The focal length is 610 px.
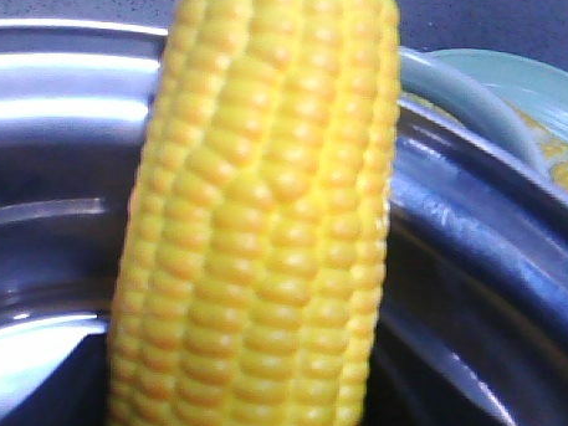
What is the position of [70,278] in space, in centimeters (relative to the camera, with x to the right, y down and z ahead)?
(-5.2, 1.6, 14.7)

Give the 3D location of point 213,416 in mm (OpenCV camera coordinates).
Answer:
(-12, 33, 99)

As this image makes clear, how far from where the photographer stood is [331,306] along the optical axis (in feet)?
0.33

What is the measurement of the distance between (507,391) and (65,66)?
118 millimetres

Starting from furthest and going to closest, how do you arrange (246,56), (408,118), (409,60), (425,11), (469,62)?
(425,11), (469,62), (409,60), (408,118), (246,56)

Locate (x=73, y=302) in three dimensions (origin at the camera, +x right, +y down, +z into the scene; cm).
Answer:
(-5.3, 2.3, 15.0)

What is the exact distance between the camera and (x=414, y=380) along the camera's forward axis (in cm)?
10.8

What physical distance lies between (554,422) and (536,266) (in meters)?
0.03

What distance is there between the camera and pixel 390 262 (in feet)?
0.47

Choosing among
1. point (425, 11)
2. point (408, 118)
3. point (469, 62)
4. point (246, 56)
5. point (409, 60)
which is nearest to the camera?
point (246, 56)

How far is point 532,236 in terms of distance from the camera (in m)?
0.13

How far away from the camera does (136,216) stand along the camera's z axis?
103 mm

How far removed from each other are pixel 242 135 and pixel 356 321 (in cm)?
3.5

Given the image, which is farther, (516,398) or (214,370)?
(516,398)

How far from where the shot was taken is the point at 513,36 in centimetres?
41.4

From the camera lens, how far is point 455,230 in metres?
0.13

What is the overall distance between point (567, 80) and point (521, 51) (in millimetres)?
67

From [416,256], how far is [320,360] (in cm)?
4.6

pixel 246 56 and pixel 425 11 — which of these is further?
pixel 425 11

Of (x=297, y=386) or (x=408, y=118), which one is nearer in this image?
(x=297, y=386)

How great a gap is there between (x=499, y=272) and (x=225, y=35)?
75 millimetres

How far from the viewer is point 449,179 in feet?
0.44

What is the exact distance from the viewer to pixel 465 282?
13.5cm
